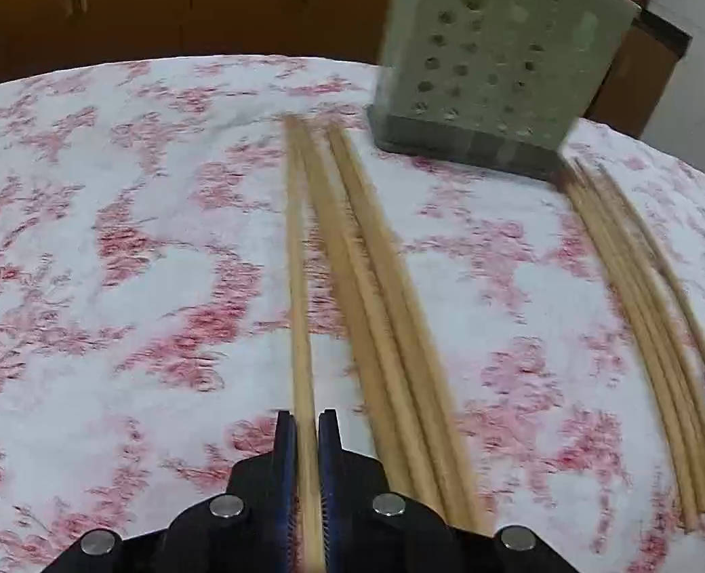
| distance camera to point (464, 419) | 141 mm |
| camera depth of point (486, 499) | 123 mm |
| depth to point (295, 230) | 184 mm |
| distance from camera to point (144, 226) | 170 mm |
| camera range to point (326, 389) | 139 mm |
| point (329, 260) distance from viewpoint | 175 mm |
